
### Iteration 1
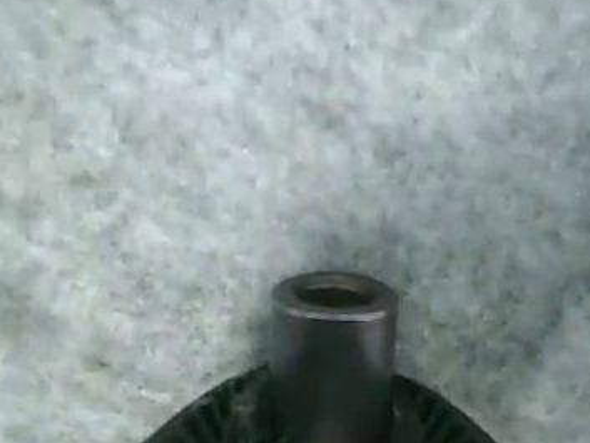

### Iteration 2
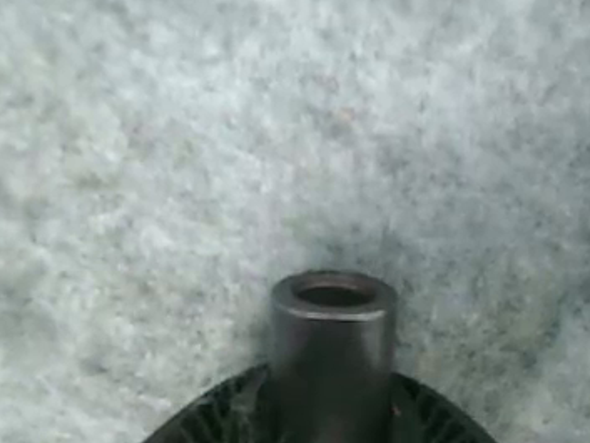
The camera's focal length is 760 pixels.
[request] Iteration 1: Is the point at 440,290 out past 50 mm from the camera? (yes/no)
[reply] yes
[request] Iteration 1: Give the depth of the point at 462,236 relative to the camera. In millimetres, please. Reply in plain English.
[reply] 111 mm.
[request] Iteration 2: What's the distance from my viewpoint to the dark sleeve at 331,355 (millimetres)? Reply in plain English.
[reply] 102 mm, roughly.
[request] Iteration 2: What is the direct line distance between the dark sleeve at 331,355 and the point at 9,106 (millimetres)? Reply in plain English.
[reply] Estimated: 58 mm.
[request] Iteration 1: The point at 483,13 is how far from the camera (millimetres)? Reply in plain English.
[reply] It's 103 mm away.
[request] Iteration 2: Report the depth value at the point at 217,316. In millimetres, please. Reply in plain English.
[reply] I'd say 118 mm.
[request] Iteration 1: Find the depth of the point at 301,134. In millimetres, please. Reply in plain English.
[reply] Estimated at 109 mm.
